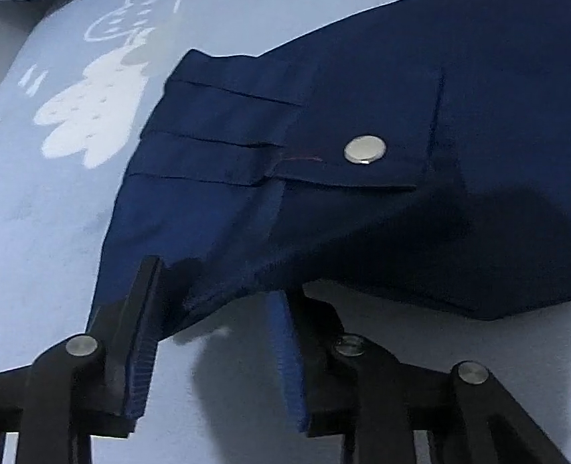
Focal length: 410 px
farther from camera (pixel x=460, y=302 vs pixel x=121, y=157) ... pixel x=121, y=157
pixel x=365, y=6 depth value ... 23 cm
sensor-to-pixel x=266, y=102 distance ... 19 cm
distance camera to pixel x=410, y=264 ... 14 cm
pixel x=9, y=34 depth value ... 41 cm
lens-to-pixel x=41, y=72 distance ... 33 cm
